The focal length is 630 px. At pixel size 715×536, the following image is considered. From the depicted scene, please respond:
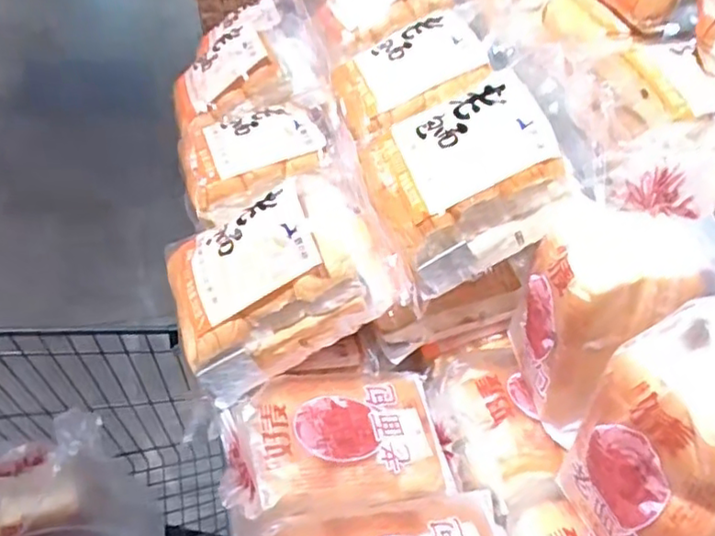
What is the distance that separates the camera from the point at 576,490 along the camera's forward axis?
1.644 ft

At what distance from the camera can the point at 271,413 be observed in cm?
55.2

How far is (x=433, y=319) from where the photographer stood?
661 millimetres

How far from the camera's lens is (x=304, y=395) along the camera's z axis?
58.1 cm

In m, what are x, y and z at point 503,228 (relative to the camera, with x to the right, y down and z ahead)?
(0.130, -0.036, 0.565)

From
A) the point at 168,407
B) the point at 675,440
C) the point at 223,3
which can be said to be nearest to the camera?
the point at 675,440

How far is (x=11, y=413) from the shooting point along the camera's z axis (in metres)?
0.957

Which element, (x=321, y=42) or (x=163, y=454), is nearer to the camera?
(x=321, y=42)

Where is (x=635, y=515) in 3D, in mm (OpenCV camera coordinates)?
(191, 170, 435)

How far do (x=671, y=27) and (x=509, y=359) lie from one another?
0.385 metres

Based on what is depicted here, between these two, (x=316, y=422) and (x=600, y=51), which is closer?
(x=316, y=422)

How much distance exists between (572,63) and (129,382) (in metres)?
0.749

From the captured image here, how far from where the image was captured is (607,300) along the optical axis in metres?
0.488

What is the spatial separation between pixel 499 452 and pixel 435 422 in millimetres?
68

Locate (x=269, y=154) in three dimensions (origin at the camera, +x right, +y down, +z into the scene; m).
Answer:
(-0.099, -0.127, 0.708)

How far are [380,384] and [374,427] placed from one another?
2.14 inches

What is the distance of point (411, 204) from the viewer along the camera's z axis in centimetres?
54.2

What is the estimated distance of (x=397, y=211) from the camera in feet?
1.827

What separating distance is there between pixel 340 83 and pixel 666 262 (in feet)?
1.300

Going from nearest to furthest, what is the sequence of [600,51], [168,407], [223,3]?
[600,51], [168,407], [223,3]

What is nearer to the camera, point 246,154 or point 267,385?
point 267,385

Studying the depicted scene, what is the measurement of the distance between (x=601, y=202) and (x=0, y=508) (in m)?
0.880

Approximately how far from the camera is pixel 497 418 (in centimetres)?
57.8
